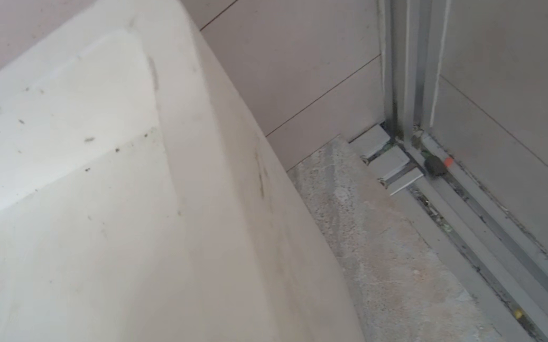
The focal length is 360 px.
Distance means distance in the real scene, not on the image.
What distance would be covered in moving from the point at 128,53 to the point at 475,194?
336mm

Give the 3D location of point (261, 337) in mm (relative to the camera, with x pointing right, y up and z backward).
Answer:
(-3, -32, -70)

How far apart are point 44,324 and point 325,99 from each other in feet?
0.929

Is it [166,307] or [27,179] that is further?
[27,179]

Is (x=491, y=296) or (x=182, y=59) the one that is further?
(x=491, y=296)

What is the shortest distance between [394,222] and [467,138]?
0.087 metres

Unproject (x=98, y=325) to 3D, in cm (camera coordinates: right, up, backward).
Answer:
(-6.3, -5.2, -11.5)

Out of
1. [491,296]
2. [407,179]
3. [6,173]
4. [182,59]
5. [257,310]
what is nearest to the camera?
[257,310]

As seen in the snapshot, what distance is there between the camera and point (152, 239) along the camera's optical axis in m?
0.121

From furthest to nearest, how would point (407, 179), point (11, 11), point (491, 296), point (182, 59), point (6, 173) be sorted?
point (407, 179) > point (491, 296) > point (11, 11) > point (6, 173) > point (182, 59)

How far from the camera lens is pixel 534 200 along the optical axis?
0.298 meters

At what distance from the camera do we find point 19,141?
5.00 inches

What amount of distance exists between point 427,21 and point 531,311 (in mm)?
223

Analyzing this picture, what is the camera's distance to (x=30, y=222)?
141mm

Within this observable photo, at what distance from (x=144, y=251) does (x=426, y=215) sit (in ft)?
0.966

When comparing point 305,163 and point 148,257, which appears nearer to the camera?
point 148,257

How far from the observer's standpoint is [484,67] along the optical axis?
26.5 centimetres

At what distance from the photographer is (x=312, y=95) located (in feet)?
1.099

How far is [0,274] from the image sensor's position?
0.445ft

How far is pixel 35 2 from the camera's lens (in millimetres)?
189

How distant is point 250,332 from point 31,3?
21.2 cm

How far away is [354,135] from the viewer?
1.308ft

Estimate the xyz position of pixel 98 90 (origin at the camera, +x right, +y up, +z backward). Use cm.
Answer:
(-6.2, 2.6, -12.0)
